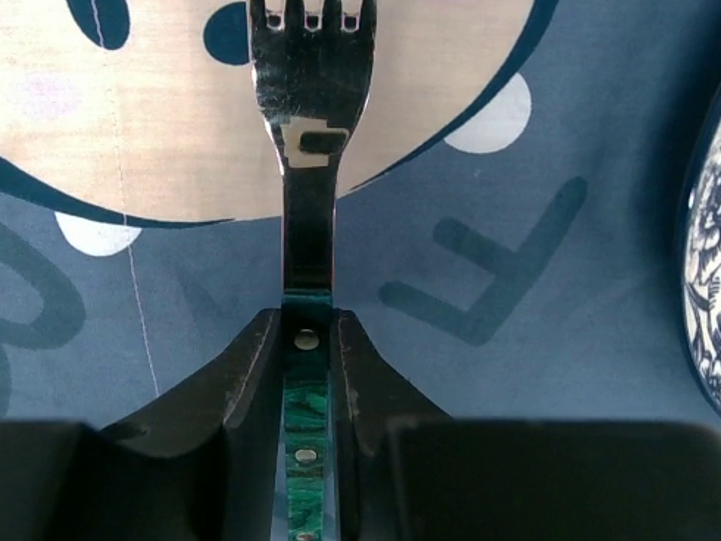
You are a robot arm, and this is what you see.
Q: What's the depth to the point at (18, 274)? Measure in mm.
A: Maybe 146 millimetres.
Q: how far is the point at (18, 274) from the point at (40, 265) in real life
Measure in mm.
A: Close to 7 millimetres.
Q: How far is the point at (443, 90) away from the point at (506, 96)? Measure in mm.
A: I'd say 16 millimetres.
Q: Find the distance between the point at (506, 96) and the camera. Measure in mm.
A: Estimated at 140 millimetres.
